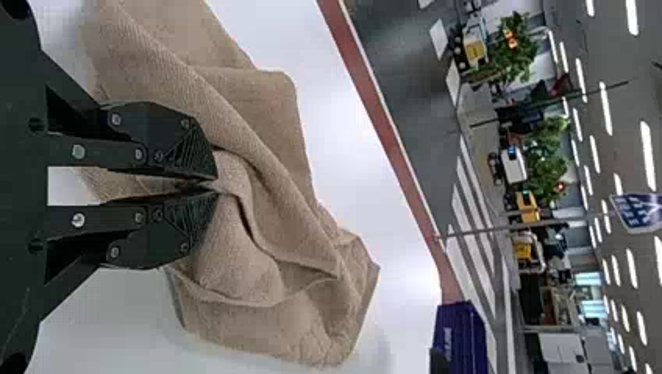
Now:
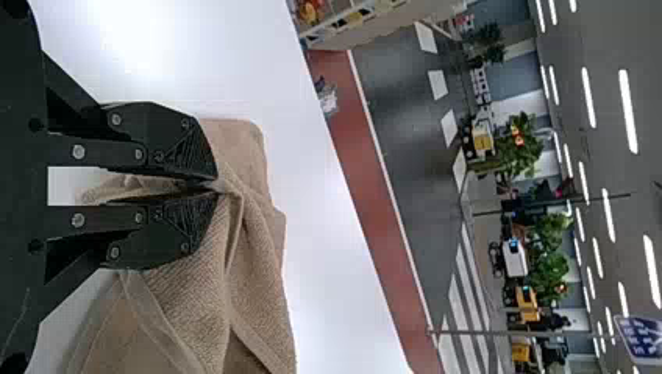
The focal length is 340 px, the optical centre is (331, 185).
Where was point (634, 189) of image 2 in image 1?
[633, 75]
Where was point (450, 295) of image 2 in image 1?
[453, 204]
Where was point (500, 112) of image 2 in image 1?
[491, 18]
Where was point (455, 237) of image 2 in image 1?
[454, 151]
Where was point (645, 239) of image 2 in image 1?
[642, 125]
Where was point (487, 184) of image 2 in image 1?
[483, 95]
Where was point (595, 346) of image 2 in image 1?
[592, 237]
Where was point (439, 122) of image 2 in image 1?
[428, 34]
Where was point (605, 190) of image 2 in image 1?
[602, 83]
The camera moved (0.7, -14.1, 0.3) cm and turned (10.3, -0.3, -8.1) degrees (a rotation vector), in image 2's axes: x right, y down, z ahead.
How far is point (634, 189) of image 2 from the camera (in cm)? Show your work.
In image 1: (633, 75)
Lens distortion: small
Without the rotation = (633, 75) rotated by (-10.3, 0.3, 8.1) degrees = (635, 181)
Disparity in y = 181 - 189 = -8 px, too small to triangulate
Depth ≈ 553.4 cm
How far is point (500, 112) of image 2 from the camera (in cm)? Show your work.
In image 1: (491, 18)
Lens distortion: small
Without the rotation = (491, 18) rotated by (-10.3, 0.3, 8.1) degrees = (500, 110)
Disparity in y = 110 - 112 = -2 px, too small to triangulate
Depth ≈ 1262.3 cm
